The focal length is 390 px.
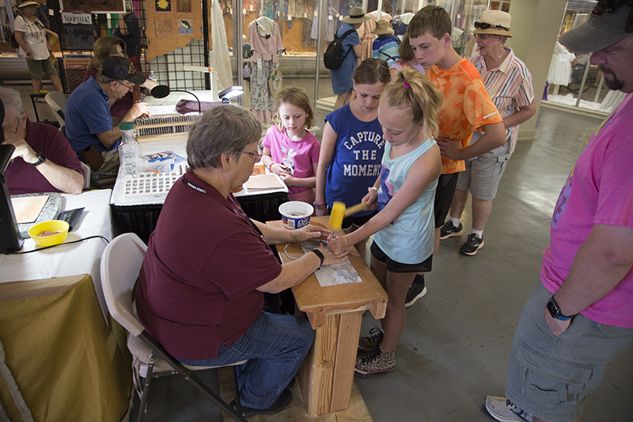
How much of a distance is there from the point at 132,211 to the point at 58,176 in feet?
1.39

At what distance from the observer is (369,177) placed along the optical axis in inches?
86.0

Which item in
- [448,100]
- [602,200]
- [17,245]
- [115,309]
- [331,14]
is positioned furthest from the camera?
[331,14]

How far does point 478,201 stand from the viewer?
313cm

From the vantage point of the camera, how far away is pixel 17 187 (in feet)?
6.64

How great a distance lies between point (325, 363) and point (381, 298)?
415 millimetres

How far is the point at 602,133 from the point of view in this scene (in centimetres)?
113

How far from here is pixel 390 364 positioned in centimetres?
202

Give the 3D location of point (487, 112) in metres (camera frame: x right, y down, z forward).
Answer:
(0.85, -0.49, 1.96)

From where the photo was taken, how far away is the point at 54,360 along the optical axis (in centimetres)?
143

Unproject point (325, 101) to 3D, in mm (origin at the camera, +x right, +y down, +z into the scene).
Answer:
(181, -2175, 7809)

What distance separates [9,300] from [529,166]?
5.55 metres

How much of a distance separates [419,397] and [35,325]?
5.49 feet

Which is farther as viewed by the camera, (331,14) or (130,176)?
(331,14)

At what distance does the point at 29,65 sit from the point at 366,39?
207 inches

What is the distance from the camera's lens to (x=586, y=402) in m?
1.95

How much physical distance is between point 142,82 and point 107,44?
577mm

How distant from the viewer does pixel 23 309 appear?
4.40 ft

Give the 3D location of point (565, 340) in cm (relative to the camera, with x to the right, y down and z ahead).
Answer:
(81, 42, 128)

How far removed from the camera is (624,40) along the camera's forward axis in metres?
1.00

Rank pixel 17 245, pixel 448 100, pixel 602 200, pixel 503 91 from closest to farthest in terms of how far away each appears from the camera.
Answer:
pixel 602 200 → pixel 17 245 → pixel 448 100 → pixel 503 91

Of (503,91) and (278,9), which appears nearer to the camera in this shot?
(503,91)

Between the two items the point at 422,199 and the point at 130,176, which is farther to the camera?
the point at 130,176
